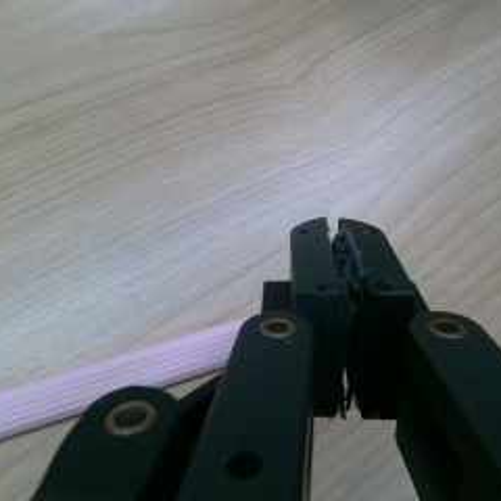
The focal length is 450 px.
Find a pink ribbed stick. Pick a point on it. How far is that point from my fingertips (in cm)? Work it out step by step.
Where the fingertips would meet: pixel (329, 276), depth ~ 11.2 cm
Pink ribbed stick: pixel (55, 401), depth ~ 12.9 cm
Forward = object depth - fingertip depth = 12.9 - 11.2 = 1.7 cm
Right of the fingertips ~ -7.7 cm
Down from the fingertips ~ 3.7 cm
Total distance = sqrt(forward**2 + right**2 + down**2) = sqrt(1.7**2 + (-7.7)**2 + 3.7**2) = 8.7 cm
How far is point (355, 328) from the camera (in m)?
0.083
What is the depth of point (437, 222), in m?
0.160
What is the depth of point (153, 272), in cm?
14.2
